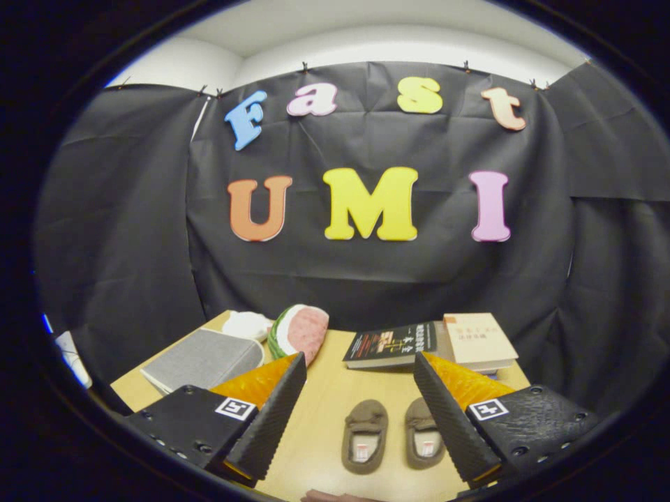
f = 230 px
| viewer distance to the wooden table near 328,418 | 0.368 meters. |
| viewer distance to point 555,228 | 0.573 meters. |
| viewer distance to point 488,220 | 0.690 meters. |
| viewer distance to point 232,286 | 1.027 meters. |
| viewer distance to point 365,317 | 0.883 meters. |
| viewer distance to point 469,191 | 0.706 meters. |
